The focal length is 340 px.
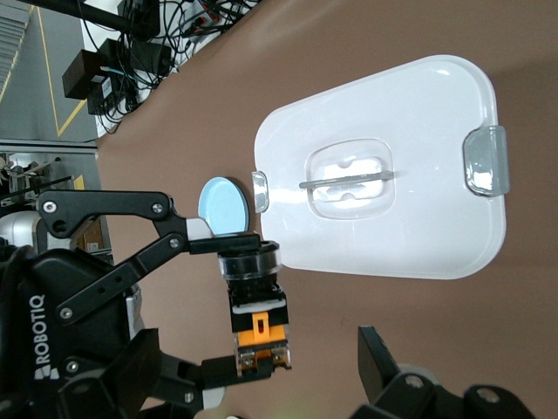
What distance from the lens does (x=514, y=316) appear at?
1.470ft

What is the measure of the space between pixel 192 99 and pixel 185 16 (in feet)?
0.651

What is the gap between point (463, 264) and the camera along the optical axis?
0.348m

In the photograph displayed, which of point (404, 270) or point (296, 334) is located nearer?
point (404, 270)

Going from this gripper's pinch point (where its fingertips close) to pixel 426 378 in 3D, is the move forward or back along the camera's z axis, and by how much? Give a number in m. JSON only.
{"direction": "back", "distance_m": 0.058}

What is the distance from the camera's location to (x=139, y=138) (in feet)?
3.651

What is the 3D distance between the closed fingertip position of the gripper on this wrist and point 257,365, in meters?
0.044

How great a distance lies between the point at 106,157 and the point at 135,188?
0.256 meters

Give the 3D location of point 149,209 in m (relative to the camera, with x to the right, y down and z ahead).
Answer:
(-0.081, -0.001, 0.207)

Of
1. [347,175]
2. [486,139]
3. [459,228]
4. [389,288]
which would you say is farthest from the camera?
[389,288]

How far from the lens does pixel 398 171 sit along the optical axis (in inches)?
15.14

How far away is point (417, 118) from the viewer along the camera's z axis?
1.192 ft

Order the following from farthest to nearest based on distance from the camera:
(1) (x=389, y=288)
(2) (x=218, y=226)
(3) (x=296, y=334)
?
(2) (x=218, y=226), (3) (x=296, y=334), (1) (x=389, y=288)

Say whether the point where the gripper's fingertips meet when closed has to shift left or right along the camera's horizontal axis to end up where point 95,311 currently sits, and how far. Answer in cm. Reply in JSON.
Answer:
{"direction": "left", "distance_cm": 9.4}

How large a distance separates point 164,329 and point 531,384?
3.251 feet

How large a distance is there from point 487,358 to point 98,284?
0.516 meters

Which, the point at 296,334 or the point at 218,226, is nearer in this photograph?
the point at 296,334

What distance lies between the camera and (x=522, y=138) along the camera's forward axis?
426mm

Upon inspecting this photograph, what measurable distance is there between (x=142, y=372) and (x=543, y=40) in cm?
53.5

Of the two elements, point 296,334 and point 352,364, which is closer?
point 352,364

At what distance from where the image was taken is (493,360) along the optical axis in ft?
1.539

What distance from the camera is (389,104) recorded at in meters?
0.383

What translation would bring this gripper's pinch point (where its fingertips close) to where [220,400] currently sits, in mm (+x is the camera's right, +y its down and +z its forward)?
(-28, 61, 50)

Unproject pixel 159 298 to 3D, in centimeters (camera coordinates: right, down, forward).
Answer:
(-40.3, 28.8, 111.4)

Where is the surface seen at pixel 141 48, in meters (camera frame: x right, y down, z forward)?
(-0.424, -0.494, 1.018)

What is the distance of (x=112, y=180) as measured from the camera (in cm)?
127.9

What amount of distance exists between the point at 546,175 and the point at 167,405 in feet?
1.573
